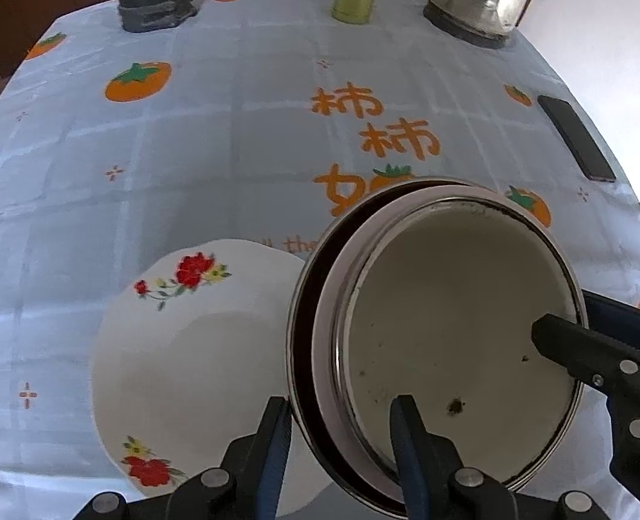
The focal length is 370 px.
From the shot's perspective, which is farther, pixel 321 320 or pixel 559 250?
pixel 559 250

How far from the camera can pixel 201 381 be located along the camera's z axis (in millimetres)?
236

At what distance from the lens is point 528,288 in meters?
0.14

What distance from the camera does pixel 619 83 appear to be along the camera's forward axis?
1.24 metres

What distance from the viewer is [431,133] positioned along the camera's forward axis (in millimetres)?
386

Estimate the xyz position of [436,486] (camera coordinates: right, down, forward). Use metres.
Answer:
(0.027, 0.052, 0.071)

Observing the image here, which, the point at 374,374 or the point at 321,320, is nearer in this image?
the point at 321,320

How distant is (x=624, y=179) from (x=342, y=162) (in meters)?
0.46

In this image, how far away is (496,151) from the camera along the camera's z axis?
39.1 centimetres

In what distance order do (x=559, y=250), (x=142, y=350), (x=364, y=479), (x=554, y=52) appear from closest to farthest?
(x=364, y=479) → (x=559, y=250) → (x=142, y=350) → (x=554, y=52)

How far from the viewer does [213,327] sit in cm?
24.7

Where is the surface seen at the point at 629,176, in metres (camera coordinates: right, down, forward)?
(1.437, -0.459, 1.274)

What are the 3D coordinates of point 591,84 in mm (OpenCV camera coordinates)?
(1412, -1009, 1438)

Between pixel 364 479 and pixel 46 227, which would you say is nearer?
pixel 364 479

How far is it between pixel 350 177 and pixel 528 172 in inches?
8.76

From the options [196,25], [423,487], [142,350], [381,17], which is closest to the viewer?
[423,487]

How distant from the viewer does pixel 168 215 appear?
1.003ft

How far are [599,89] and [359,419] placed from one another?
7.086 ft

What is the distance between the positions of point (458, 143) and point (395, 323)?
0.31 m

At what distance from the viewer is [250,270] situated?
0.816 ft

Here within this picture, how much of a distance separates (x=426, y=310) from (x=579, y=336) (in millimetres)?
67

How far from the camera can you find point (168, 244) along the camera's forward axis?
293mm

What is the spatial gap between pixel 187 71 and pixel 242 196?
0.741 ft
